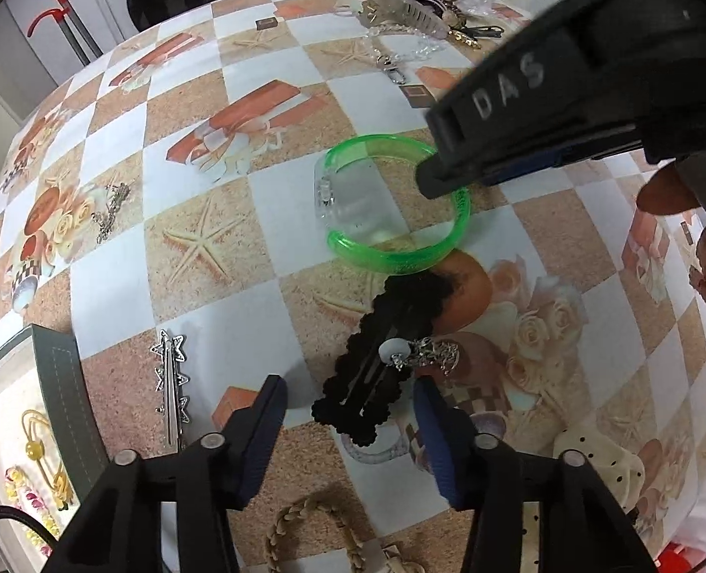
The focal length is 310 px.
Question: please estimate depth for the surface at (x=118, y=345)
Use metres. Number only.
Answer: 0.124

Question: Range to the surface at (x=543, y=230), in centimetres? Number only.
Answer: 15.2

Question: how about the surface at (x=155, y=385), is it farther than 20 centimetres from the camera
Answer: no

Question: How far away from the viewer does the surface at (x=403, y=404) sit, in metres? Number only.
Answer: 0.123

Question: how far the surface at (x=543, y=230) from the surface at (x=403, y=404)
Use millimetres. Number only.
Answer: 125

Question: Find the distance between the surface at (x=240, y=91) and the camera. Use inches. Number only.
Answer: 6.9

